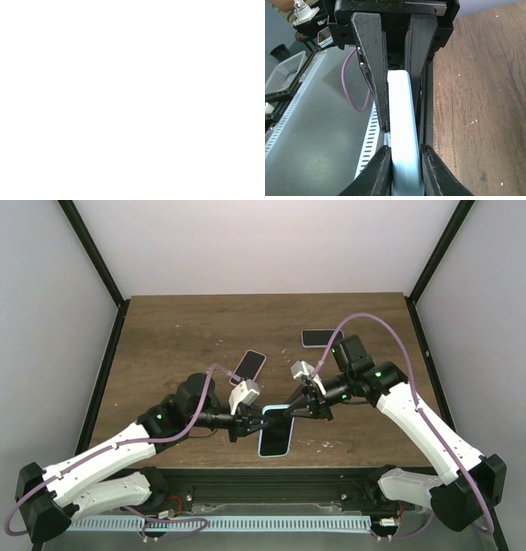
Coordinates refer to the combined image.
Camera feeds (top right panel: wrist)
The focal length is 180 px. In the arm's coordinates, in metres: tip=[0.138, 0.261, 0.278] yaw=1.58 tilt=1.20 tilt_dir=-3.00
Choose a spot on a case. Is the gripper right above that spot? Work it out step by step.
Case: pixel (403, 128)
Going straight down, the gripper lands at: (406, 156)
Gap right in the image ≈ 0.004 m
Gap up in the image ≈ 0.006 m
Image right, in the arm's axes = (cos(yaw), sin(yaw)) = (cos(1.58), sin(1.58)) = (-0.009, 1.000)
Image up, in the arm's axes = (-sin(yaw), cos(yaw)) = (-1.000, -0.009)
Move = gap right * image right + gap up * image up = 0.004 * (-0.009, 1.000) + 0.006 * (-1.000, -0.009) = (-0.006, 0.004) m
New position = tip + move = (0.138, 0.261) + (-0.006, 0.004) = (0.132, 0.265) m
Distance to move = sqrt((-0.006)^2 + 0.004^2) = 0.007 m
Lined up (within 0.02 m)? 0.007 < 0.02, so yes
